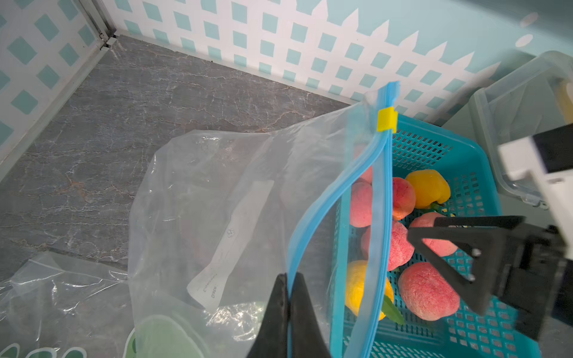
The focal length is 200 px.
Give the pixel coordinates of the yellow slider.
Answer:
[387, 120]

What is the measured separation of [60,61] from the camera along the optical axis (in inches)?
15.31

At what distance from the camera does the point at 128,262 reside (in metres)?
0.278

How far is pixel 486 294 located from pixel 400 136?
0.249 m

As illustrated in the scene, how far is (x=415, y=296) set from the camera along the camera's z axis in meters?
0.295

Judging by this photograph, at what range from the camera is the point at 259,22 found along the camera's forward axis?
39.8 cm

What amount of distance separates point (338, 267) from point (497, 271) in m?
0.137

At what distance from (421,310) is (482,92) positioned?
41.1cm

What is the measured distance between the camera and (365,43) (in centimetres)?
40.4

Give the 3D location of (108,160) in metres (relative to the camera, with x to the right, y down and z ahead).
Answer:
(-0.291, -0.020, 0.322)

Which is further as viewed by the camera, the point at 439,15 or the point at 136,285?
the point at 439,15

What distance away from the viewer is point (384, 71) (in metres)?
0.449

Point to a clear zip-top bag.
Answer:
[216, 185]

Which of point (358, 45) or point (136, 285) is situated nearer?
point (136, 285)

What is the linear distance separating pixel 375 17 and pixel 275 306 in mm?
456

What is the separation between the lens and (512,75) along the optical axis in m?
0.364

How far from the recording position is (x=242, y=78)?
0.443 m

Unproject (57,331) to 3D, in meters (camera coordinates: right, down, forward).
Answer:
(-0.275, 0.175, 0.238)

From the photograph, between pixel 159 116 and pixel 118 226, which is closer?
pixel 118 226
